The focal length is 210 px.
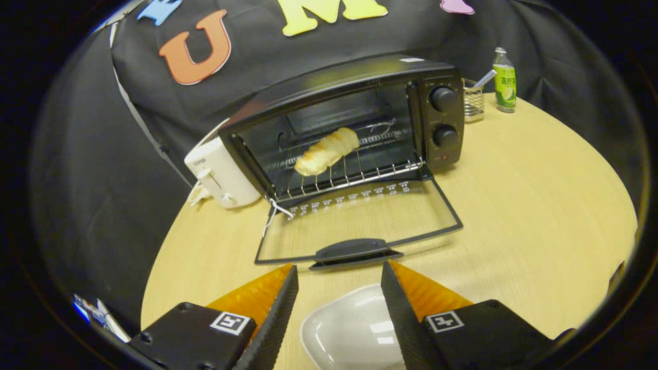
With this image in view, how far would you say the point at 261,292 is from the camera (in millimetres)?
102

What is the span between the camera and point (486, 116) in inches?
14.82

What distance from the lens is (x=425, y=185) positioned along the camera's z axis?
29.6 centimetres

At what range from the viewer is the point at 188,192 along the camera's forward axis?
80.9 centimetres

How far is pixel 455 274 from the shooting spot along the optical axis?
179 millimetres

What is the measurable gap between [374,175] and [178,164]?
35.86 inches

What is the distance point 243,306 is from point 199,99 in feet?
2.618

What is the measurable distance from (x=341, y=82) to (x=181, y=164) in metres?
0.885

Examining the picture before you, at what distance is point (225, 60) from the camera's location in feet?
1.685

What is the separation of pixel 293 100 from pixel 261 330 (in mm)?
249

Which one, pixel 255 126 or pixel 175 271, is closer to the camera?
pixel 255 126

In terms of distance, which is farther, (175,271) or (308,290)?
(175,271)

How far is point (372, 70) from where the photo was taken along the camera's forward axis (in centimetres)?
24.2

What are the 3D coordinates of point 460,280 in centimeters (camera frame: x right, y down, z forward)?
(14.3, 12.2, 17.0)

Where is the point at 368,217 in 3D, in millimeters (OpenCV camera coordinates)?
(56, 53, 289)

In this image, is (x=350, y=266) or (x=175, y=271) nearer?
(x=350, y=266)

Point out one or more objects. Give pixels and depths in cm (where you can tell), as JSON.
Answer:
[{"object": "black toaster oven", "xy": [347, 126]}, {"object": "golden bread roll", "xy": [327, 150], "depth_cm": 30.1}, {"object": "white empty dish", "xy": [350, 343]}, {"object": "wire rack", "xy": [350, 172]}, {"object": "pale wooden table", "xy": [534, 207]}]

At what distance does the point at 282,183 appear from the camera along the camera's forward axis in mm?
349
